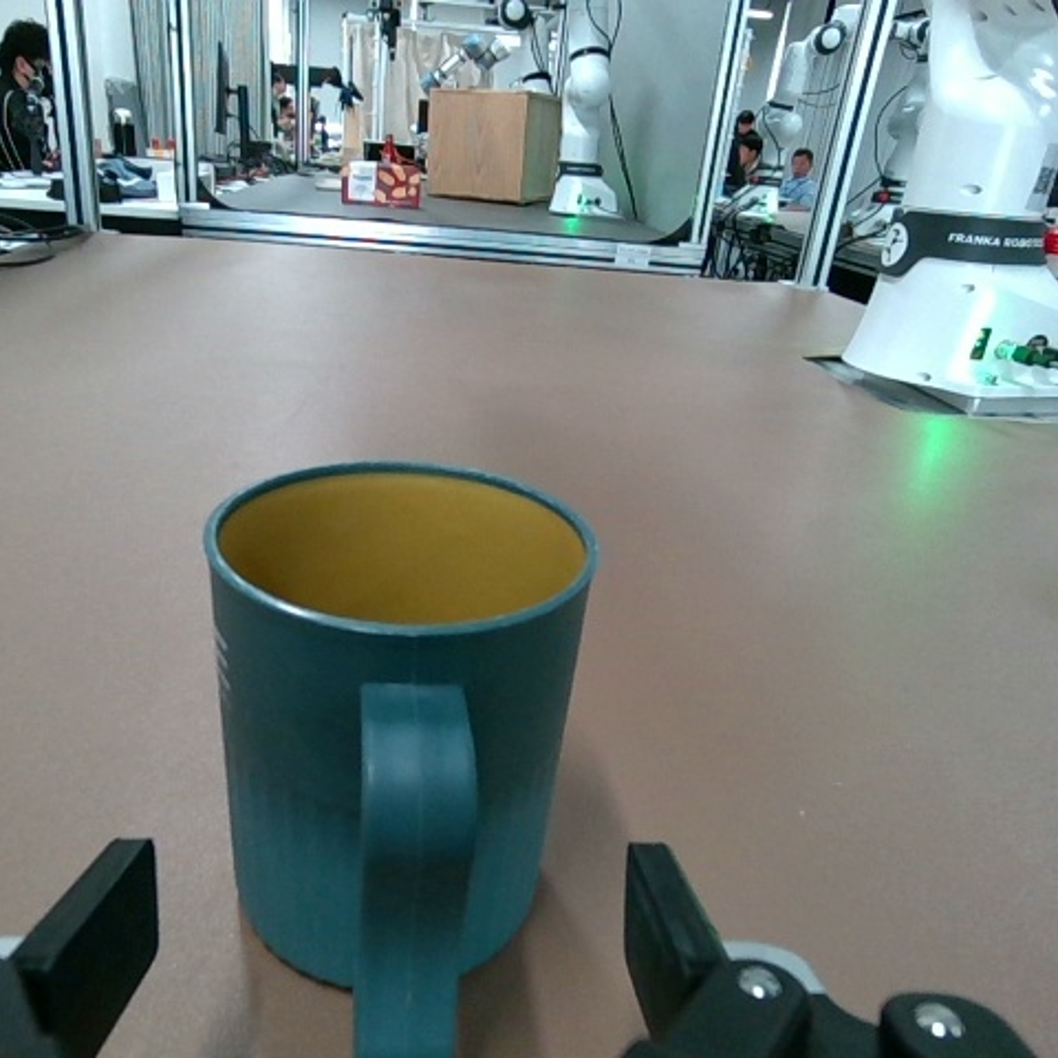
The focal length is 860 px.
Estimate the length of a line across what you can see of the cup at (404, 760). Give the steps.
True size ~ 6.8 cm
Edges: (225, 760), (556, 760)
Size in the image = 556 - 225 = 331 px
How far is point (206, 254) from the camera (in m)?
1.217
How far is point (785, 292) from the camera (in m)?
1.308
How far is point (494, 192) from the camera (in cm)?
273.1
